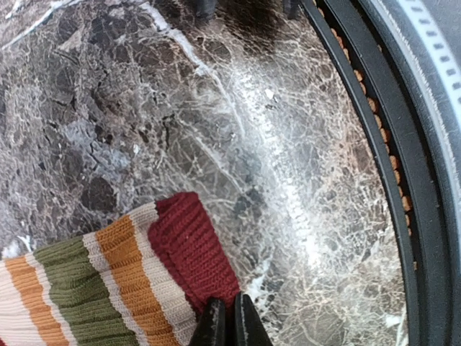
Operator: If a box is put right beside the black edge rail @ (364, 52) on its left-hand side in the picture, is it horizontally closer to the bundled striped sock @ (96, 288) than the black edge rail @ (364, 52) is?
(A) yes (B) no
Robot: (A) yes
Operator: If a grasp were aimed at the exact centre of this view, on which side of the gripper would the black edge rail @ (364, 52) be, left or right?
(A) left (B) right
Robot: (B) right
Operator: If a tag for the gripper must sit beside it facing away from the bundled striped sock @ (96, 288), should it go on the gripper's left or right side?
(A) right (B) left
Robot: (A) right
